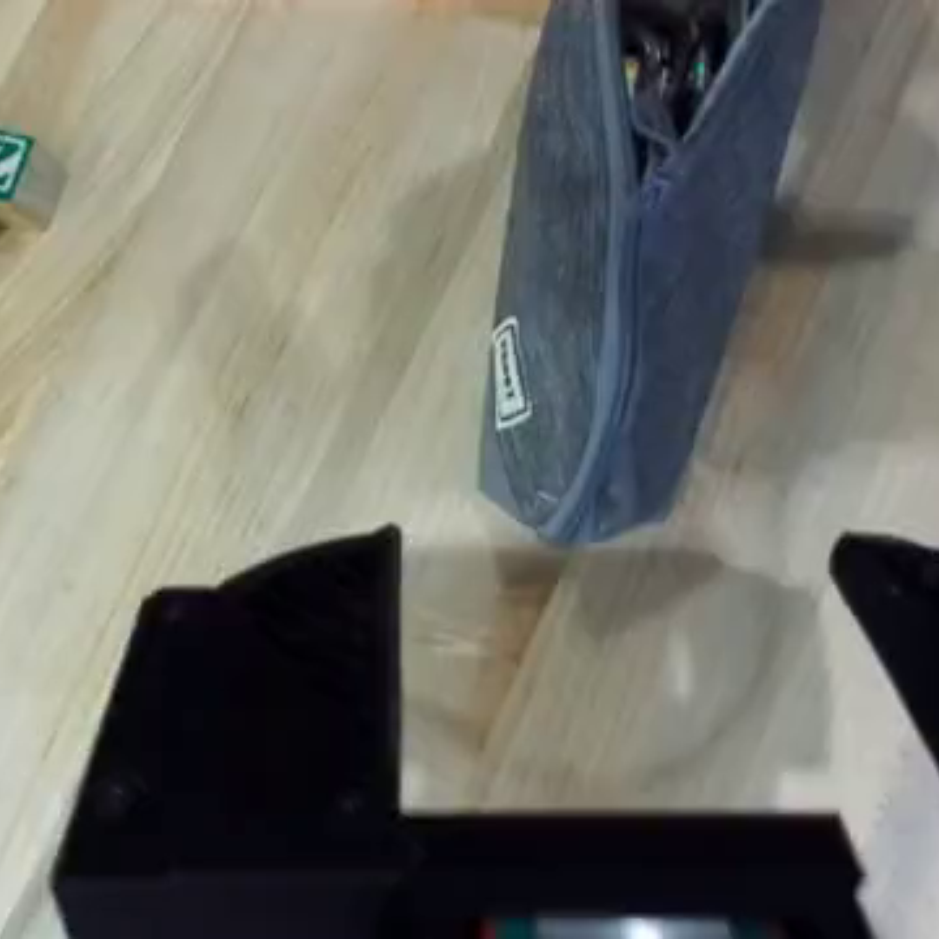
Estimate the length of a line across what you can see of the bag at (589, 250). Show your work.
Physical size ≈ 9.3 cm
Endpoints: (506, 232), (743, 283)
Apparent size = √((743 - 506)² + (283 - 232)²) = 242 px
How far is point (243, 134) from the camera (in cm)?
41.4
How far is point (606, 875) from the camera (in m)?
0.077
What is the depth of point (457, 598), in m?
0.371
